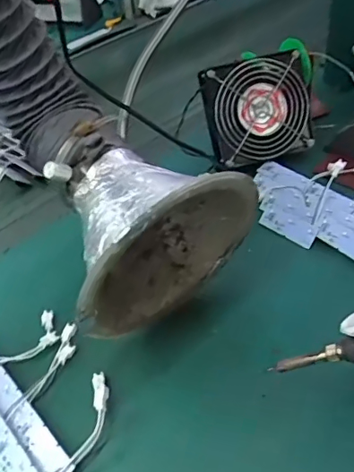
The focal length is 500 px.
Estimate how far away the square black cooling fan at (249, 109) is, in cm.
61.6
